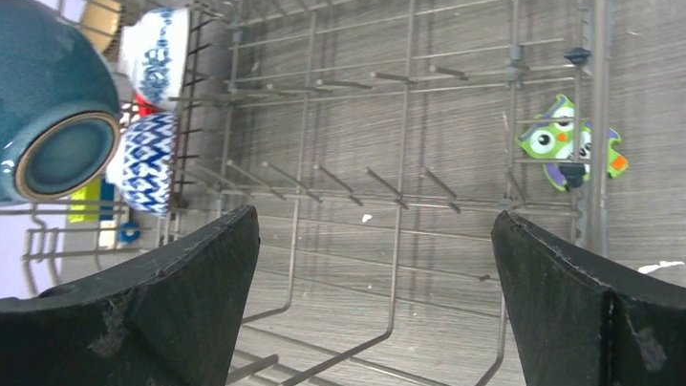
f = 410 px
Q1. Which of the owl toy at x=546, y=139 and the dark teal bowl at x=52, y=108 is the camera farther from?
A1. The owl toy.

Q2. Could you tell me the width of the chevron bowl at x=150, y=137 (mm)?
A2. About 42 millimetres.

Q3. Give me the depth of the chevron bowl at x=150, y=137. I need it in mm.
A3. About 394 millimetres.

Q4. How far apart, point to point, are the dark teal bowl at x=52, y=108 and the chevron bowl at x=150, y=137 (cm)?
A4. About 19.4 centimetres.

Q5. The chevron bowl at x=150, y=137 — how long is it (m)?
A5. About 0.097 metres.

